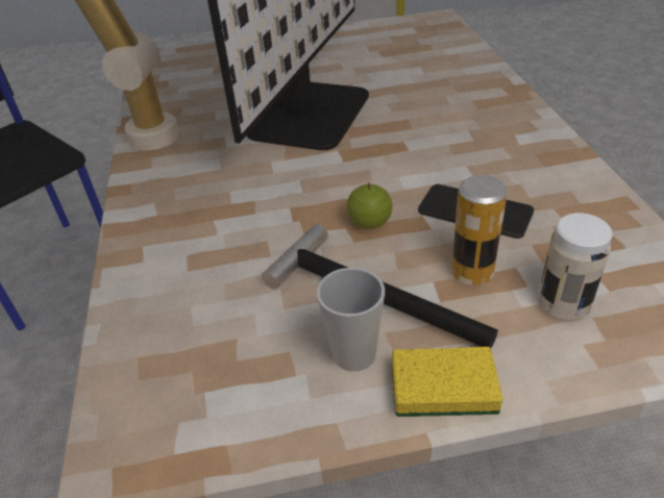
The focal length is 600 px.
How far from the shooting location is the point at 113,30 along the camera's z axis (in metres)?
0.92

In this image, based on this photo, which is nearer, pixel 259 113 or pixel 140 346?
pixel 140 346

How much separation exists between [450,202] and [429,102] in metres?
0.32

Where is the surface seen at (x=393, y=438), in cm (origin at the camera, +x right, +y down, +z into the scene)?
(6.1, 18.7, 59.3)

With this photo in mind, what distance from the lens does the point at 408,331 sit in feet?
2.28

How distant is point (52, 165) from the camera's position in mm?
1850

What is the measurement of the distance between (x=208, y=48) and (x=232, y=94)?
619mm

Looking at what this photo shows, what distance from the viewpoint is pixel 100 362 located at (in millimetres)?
688

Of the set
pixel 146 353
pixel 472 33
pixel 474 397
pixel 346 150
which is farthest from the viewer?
pixel 472 33

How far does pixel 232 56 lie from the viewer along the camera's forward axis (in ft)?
2.57

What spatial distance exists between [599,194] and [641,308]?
0.738 ft

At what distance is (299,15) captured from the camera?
95.9 cm

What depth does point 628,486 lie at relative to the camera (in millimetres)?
1454

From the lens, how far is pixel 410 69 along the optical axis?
3.971 ft

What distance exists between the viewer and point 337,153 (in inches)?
38.97

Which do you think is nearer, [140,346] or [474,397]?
[474,397]

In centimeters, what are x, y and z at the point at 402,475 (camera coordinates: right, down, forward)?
(17.8, 56.9, 150.9)

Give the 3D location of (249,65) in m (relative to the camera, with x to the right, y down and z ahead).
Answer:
(-0.114, -0.254, 0.831)

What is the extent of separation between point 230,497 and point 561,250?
41.8cm

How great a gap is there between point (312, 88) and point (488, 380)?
729 mm

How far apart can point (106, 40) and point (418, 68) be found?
597 millimetres

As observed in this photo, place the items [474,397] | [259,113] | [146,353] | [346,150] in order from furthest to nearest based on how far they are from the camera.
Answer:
[346,150] → [259,113] → [146,353] → [474,397]

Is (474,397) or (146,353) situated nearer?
(474,397)
